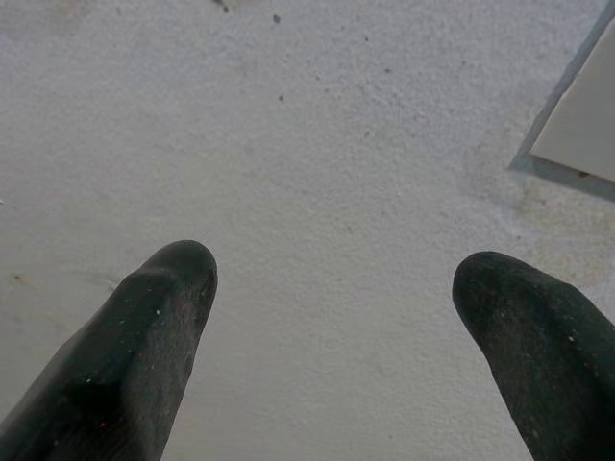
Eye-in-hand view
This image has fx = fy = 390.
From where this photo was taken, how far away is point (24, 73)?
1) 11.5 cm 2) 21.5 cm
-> 2) 21.5 cm
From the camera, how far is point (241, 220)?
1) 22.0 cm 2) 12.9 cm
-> 1) 22.0 cm
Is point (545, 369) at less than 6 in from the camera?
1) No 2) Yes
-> 2) Yes
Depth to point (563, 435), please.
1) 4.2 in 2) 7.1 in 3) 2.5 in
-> 3) 2.5 in
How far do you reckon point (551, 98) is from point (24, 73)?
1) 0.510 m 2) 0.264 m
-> 2) 0.264 m
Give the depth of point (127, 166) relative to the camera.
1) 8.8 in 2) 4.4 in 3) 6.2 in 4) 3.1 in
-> 1) 8.8 in
